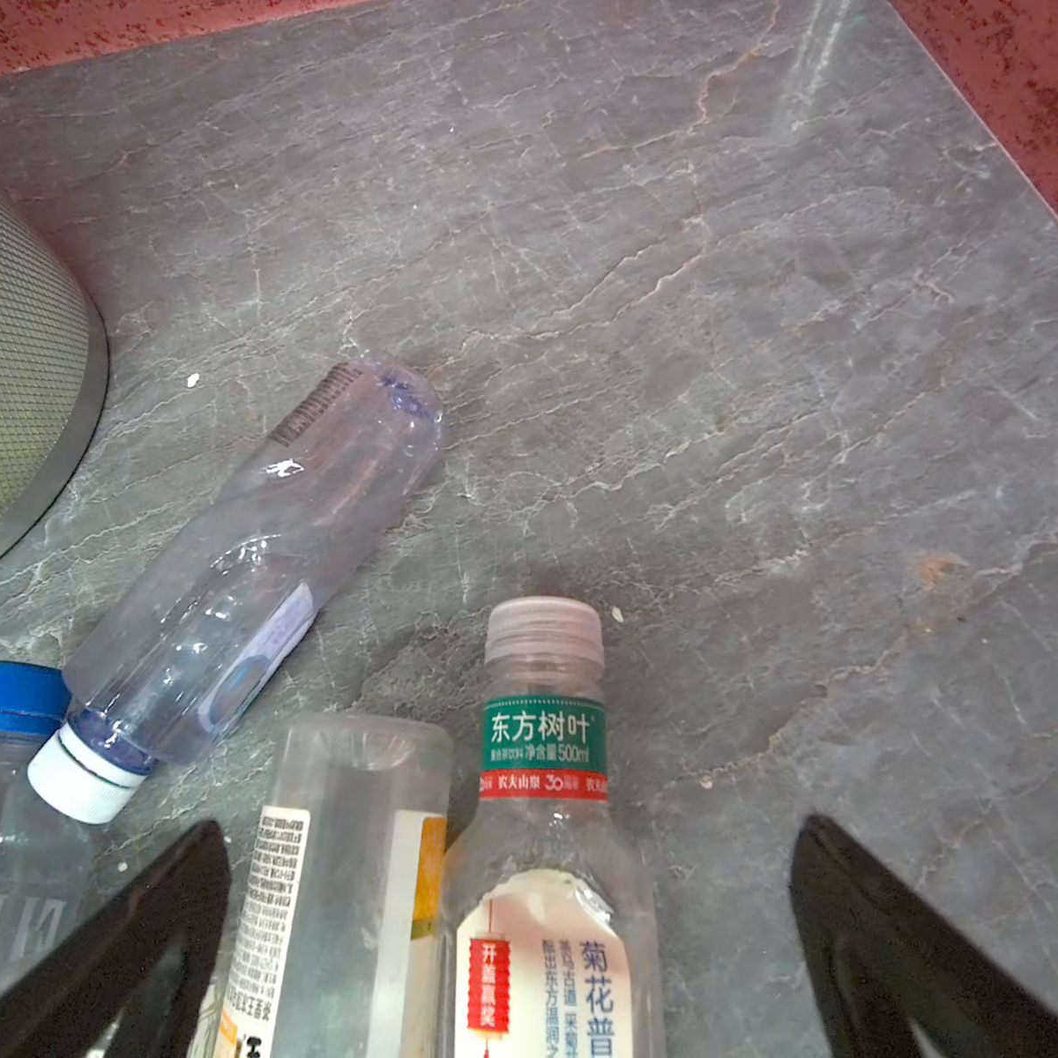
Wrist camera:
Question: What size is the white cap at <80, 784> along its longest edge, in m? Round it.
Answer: approximately 0.03 metres

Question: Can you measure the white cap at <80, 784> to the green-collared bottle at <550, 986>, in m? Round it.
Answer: approximately 0.16 metres

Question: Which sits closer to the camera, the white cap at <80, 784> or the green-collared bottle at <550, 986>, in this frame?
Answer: the green-collared bottle

